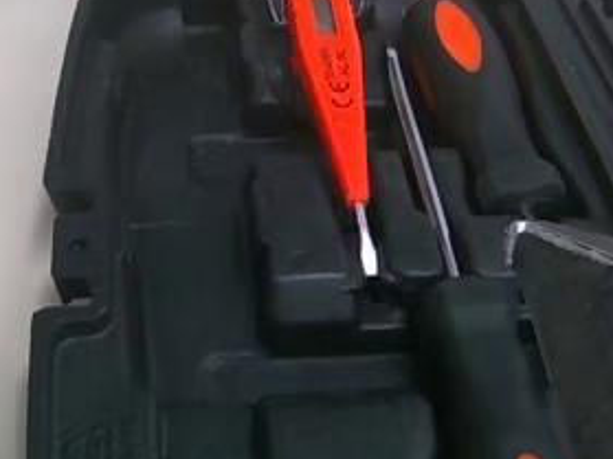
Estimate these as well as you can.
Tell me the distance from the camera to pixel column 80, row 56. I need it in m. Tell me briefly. Around 0.246 m.
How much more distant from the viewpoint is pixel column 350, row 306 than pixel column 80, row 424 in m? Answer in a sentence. The gap is 0.028 m.
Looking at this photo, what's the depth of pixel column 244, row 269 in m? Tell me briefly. 0.224 m or so.
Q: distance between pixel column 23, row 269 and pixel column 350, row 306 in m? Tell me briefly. About 0.089 m apart.
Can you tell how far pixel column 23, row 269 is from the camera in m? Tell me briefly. 0.229 m or so.
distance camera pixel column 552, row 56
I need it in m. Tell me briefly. Maybe 0.253 m.
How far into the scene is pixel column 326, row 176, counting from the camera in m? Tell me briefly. Estimated at 0.232 m.
